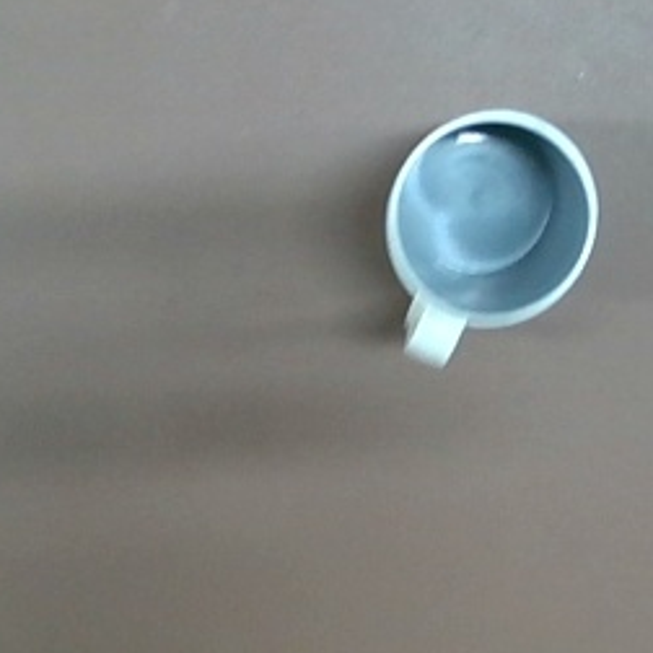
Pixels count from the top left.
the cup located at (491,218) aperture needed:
0.096 meters
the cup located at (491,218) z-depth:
0.480 meters
